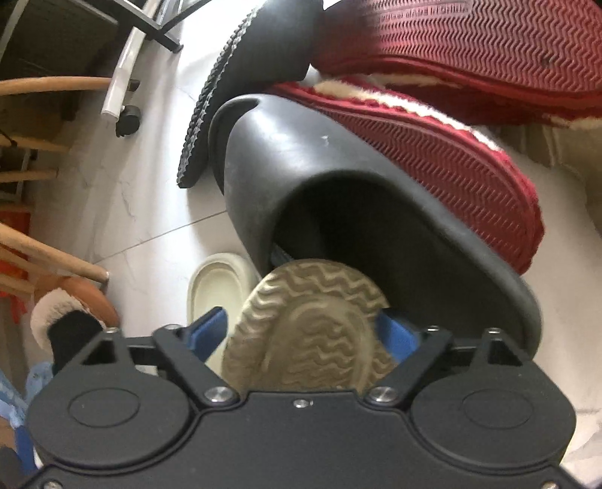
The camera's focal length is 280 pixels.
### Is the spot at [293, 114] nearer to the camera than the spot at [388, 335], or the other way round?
The spot at [388, 335]

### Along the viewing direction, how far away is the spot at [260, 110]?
161 mm

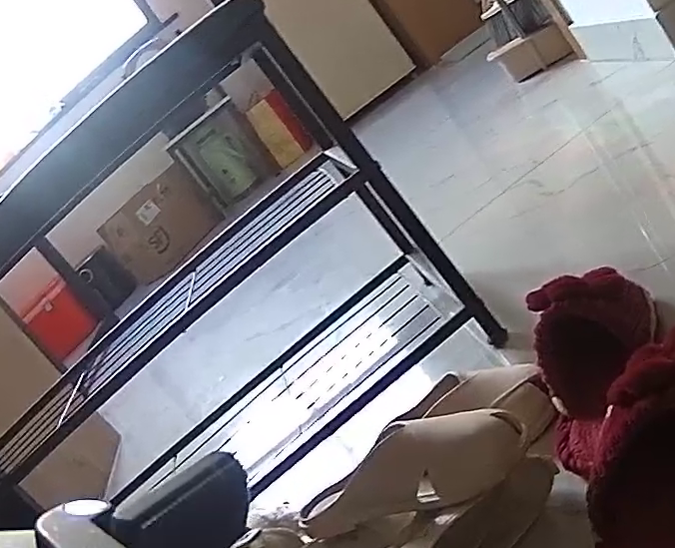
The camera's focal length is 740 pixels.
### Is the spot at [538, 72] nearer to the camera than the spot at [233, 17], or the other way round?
The spot at [233, 17]

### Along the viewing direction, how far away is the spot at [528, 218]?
1066 mm

